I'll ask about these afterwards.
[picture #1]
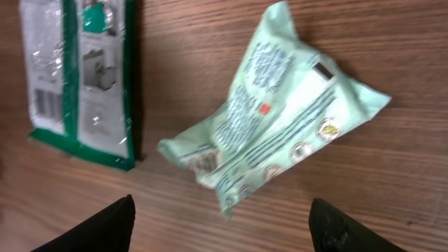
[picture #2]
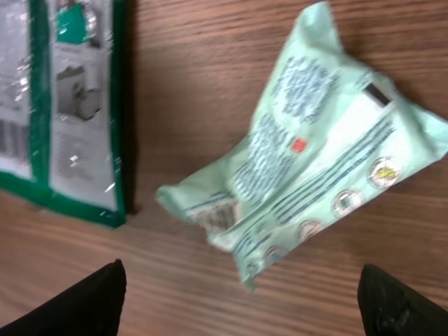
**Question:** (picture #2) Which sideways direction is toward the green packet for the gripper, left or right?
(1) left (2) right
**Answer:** 2

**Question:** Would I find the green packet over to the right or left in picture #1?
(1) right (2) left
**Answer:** 1

